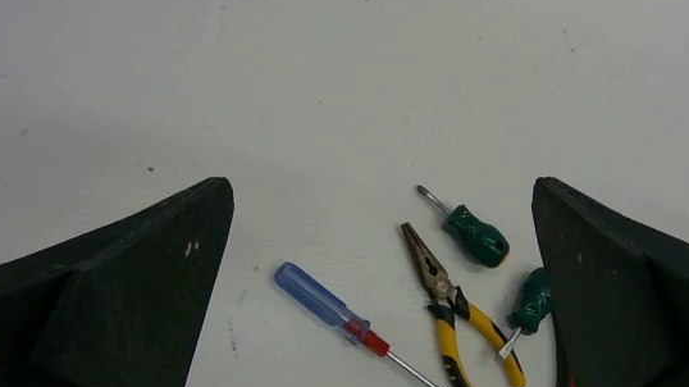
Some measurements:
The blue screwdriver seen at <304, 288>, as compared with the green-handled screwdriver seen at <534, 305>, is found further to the left in the image.
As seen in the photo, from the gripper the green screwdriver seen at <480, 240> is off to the right.
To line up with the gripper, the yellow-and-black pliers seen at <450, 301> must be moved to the left in this image.
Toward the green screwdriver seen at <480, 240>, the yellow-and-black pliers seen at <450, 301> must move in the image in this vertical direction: up.
